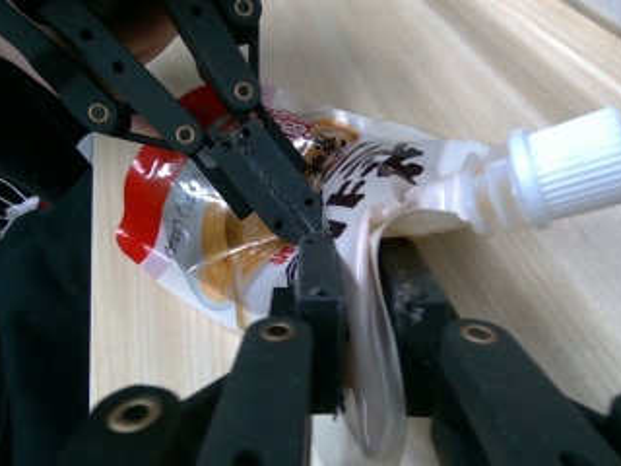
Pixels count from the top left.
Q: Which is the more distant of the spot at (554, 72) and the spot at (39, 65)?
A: Probably the spot at (554, 72).
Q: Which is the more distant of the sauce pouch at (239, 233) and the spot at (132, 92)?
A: Probably the sauce pouch at (239, 233).
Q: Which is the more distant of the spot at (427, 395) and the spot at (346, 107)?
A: Probably the spot at (346, 107).
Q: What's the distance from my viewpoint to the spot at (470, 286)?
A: Around 11.7 centimeters.
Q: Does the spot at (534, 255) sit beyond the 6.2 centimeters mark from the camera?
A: Yes
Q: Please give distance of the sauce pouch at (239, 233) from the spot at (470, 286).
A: Roughly 7.3 centimeters in a straight line.
